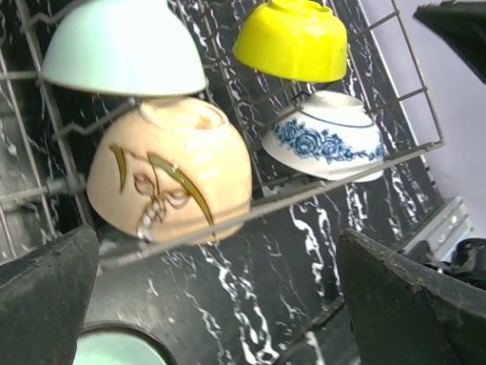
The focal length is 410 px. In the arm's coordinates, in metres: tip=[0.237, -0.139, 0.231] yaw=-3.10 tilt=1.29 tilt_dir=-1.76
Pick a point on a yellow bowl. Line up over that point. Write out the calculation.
Yellow bowl: pixel (292, 38)
Where the gripper would land: (137, 253)
Error right in the picture ≈ 0.136 m
Error up in the picture ≈ 0.198 m
Picture right, in the arm's axes = (cos(yaw), sin(yaw)) = (cos(-3.10), sin(-3.10)) = (-0.999, -0.042)
Picture up, in the arm's axes = (-sin(yaw), cos(yaw)) = (0.042, -0.999)
Move = error right × picture right + error up × picture up = 0.136 × (-0.999, -0.042) + 0.198 × (0.042, -0.999) = (-0.128, -0.204) m
New position = tip + move = (0.237, -0.139) + (-0.128, -0.204) = (0.109, -0.343) m
Length of the move = √((-0.128)² + (-0.204)²) = 0.241 m
Lined up before moving (within 0.02 m)? 0.241 ≥ 0.02, so no
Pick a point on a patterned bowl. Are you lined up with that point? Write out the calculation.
Patterned bowl: pixel (322, 141)
Where the gripper would land: (137, 253)
Error right in the picture ≈ 0.174 m
Error up in the picture ≈ 0.115 m
Picture right, in the arm's axes = (cos(yaw), sin(yaw)) = (cos(-3.10), sin(-3.10)) = (-0.999, -0.042)
Picture up, in the arm's axes = (-sin(yaw), cos(yaw)) = (0.042, -0.999)
Move = error right × picture right + error up × picture up = 0.174 × (-0.999, -0.042) + 0.115 × (0.042, -0.999) = (-0.169, -0.122) m
New position = tip + move = (0.237, -0.139) + (-0.169, -0.122) = (0.068, -0.261) m
Length of the move = √((-0.169)² + (-0.122)²) = 0.208 m
Lined up (within 0.02 m)? 0.208 ≥ 0.02, so no
